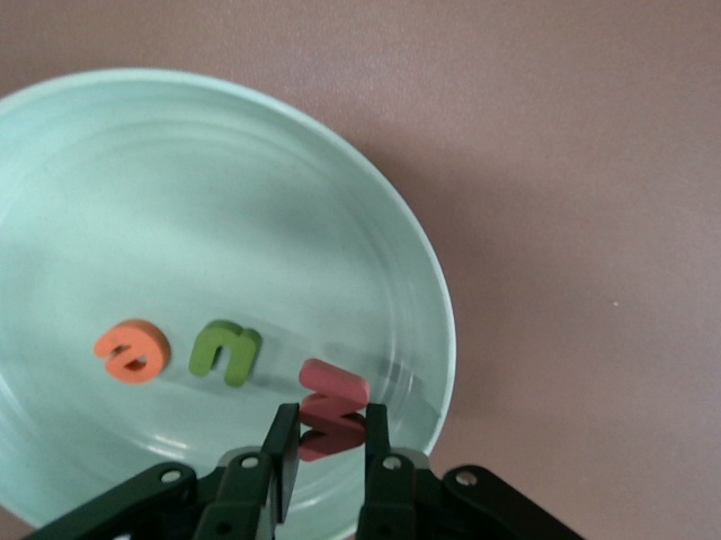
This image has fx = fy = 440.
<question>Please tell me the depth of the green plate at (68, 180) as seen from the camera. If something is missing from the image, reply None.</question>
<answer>156 millimeters.</answer>
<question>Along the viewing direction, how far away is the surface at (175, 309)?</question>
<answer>175 millimeters.</answer>
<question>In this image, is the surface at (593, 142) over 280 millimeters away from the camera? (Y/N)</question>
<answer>N.</answer>
